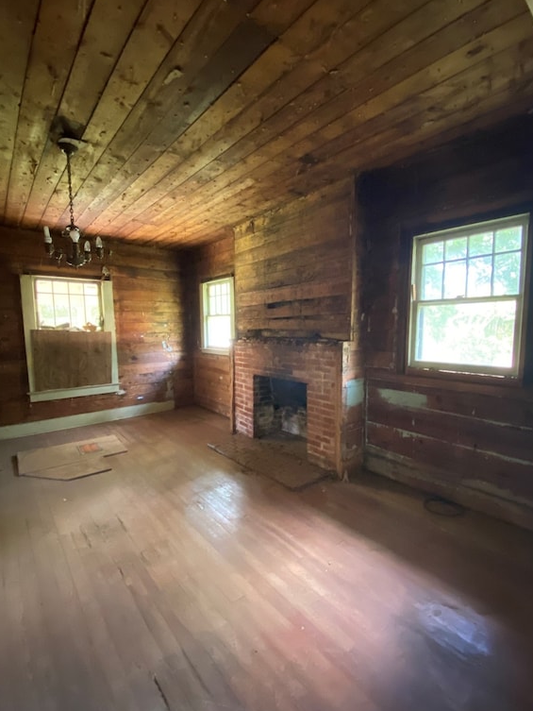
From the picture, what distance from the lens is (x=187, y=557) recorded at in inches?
84.1

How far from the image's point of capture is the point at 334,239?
3203 millimetres

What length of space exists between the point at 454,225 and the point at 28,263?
500cm

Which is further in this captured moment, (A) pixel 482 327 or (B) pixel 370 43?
(A) pixel 482 327

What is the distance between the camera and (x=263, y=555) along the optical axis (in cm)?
216

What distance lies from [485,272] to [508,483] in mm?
1567

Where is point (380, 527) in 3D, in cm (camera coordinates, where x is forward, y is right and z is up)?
(245, 83, -126)

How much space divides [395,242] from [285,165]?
1.15 m

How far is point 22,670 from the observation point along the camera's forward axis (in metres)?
1.40

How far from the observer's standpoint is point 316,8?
139 centimetres

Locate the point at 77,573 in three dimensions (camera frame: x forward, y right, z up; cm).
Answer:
(199, -114, -132)

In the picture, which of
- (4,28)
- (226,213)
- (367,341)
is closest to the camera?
(4,28)

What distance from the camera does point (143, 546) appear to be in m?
2.24

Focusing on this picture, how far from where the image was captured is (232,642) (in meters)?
1.55

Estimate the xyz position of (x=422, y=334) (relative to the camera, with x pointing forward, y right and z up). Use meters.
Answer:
(2.96, 1.35, 0.17)

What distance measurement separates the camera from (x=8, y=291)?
4.37m

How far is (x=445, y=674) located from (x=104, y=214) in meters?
4.73

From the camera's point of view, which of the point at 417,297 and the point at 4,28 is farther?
the point at 417,297

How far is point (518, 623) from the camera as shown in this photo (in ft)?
5.48

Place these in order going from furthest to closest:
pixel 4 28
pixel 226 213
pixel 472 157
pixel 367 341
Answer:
pixel 226 213
pixel 367 341
pixel 472 157
pixel 4 28

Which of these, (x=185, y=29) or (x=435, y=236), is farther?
(x=435, y=236)

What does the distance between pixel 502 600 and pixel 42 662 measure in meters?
2.29

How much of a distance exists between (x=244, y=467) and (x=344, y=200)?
2.76 metres
